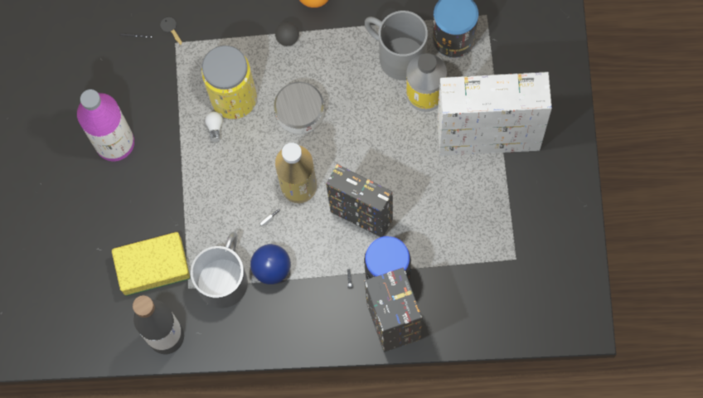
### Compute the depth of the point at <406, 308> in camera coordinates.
2.26 m, roughly.

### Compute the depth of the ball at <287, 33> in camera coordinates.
2.54 m, roughly.

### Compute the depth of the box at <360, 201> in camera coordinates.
2.33 m, roughly.

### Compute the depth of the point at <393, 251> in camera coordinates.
2.36 m, roughly.

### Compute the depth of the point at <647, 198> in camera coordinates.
3.10 m, roughly.

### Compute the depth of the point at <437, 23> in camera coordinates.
2.47 m, roughly.

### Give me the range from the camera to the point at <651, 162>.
Depth: 3.12 m.

